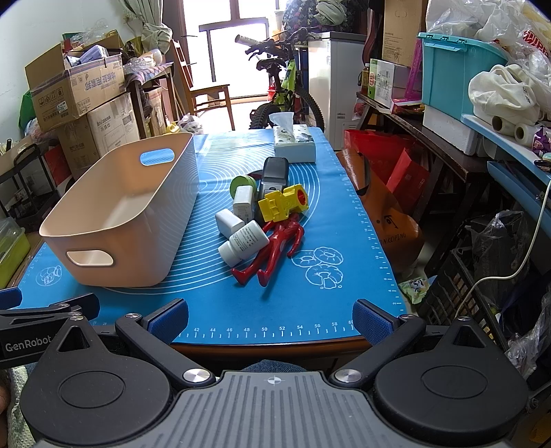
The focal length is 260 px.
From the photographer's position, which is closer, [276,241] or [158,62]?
[276,241]

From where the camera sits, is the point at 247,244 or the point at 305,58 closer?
the point at 247,244

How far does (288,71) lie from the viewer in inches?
47.79

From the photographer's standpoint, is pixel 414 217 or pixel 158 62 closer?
pixel 414 217

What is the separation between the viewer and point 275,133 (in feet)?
1.940

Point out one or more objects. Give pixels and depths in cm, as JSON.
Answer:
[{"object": "blue silicone mat", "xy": [310, 303], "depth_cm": 30.2}, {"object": "wooden table", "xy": [275, 346], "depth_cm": 26.5}, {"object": "tissue box", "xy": [294, 143], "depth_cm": 53.6}]

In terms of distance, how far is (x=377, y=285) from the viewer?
31.4 cm

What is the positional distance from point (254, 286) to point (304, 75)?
211.0 centimetres

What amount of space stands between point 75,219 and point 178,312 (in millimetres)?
381

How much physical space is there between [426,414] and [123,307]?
361mm

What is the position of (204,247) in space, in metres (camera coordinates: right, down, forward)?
(-0.107, 0.006, 0.383)

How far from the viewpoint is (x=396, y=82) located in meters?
0.849

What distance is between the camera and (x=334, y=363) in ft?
0.892

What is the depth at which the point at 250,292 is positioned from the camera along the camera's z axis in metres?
0.319

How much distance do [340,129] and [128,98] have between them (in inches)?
52.90

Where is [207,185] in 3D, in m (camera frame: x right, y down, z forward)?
(-0.141, -0.120, 0.518)

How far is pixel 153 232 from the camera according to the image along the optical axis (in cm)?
28.3

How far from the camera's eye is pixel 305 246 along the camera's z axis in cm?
37.2
